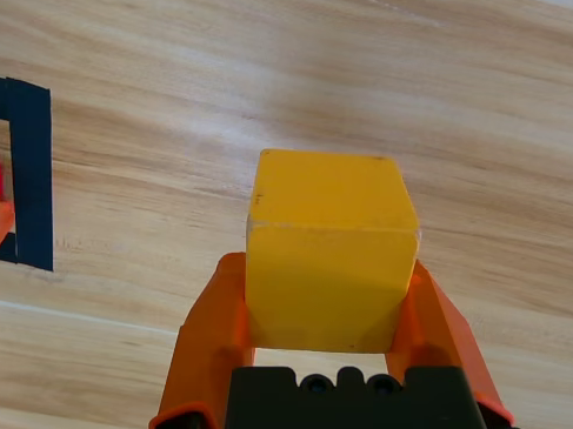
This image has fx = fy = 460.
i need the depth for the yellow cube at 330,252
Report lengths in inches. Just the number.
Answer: 4.4
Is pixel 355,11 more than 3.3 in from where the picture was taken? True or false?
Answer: True.
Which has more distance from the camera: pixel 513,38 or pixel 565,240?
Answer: pixel 565,240
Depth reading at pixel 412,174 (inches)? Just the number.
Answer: 9.1
